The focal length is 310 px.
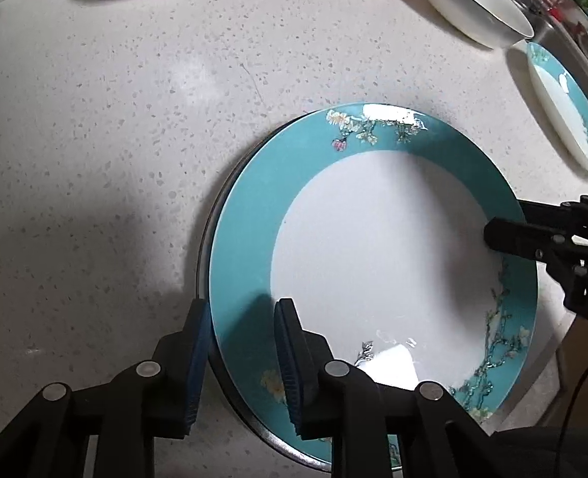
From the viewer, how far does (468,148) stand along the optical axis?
17.5cm

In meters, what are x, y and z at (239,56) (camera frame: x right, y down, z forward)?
(-0.033, -0.125, 0.189)

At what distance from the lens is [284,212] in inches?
5.95

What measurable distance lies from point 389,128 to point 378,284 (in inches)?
3.67

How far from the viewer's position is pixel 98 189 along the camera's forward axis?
146mm

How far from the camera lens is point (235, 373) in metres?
0.12

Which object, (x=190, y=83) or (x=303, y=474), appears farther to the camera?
(x=190, y=83)

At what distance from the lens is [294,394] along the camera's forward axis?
0.254 feet

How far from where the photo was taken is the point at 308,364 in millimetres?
83

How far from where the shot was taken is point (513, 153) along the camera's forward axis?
23.3 cm

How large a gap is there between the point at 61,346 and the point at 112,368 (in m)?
0.03

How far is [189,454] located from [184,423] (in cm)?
9.1

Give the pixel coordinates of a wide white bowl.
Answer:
(476, 0)

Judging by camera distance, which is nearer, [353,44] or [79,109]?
[79,109]

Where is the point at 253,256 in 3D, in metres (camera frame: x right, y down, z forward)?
(-0.017, 0.008, 0.135)

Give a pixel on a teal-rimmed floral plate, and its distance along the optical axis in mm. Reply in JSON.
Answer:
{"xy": [379, 259], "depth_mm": 161}

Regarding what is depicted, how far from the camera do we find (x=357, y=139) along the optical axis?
0.17 meters

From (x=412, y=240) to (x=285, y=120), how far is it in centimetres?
10.1

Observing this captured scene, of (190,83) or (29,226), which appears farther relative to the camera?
(190,83)
